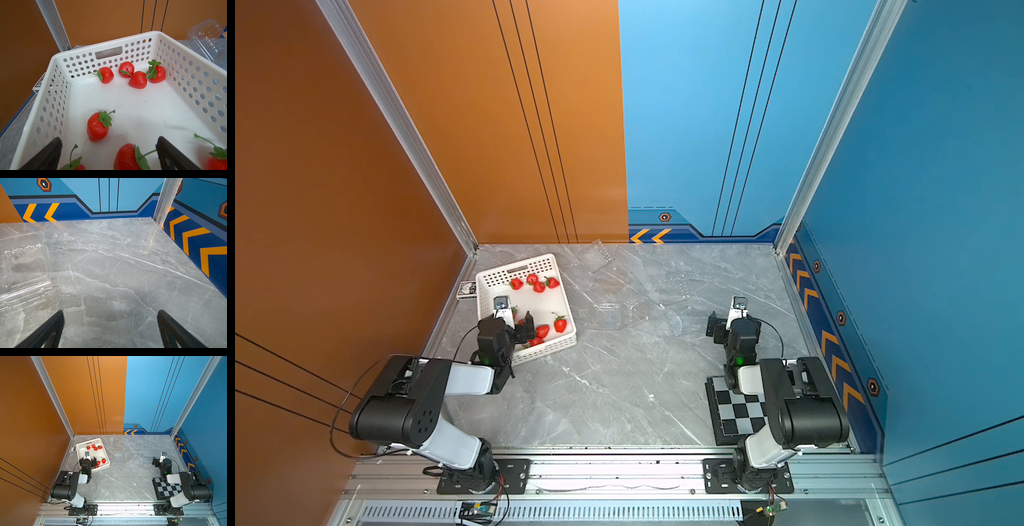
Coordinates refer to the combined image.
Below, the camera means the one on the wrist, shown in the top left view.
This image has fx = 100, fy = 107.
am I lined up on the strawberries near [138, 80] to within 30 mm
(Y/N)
N
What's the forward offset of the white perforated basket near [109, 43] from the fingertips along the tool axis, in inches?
roughly 7.5 in
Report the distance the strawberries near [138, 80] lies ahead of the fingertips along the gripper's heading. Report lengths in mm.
roughly 146 mm
